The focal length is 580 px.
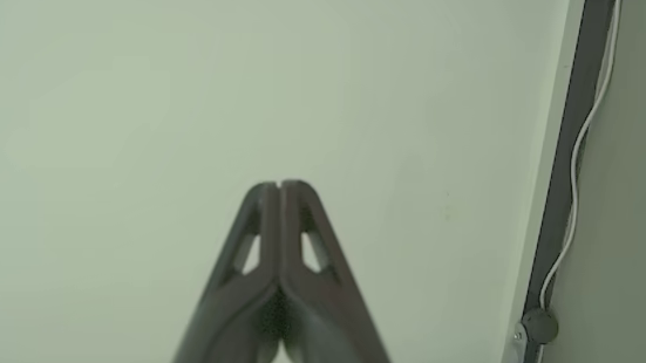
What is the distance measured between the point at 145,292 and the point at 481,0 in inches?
26.70

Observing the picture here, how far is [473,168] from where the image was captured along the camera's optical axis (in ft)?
2.985

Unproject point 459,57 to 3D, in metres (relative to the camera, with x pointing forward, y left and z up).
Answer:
(0.861, -0.197, 0.182)

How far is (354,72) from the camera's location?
834mm

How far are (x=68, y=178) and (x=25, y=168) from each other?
0.203ft

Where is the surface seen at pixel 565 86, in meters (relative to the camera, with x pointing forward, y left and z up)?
(0.826, -0.333, 0.133)

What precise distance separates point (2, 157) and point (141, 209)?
0.688 ft

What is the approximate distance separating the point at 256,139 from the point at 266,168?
4.6 centimetres

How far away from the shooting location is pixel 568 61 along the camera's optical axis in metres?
0.816

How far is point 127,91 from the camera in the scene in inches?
30.35

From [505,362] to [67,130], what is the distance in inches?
33.59

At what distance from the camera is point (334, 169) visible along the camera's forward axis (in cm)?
89.5

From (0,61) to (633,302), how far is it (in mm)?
862

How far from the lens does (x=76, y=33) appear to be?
2.355 ft

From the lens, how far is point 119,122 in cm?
78.9

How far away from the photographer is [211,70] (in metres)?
0.787

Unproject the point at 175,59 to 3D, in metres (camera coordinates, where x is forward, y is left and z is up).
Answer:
(0.768, 0.202, 0.168)

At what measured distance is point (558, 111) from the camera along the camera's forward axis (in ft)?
2.798
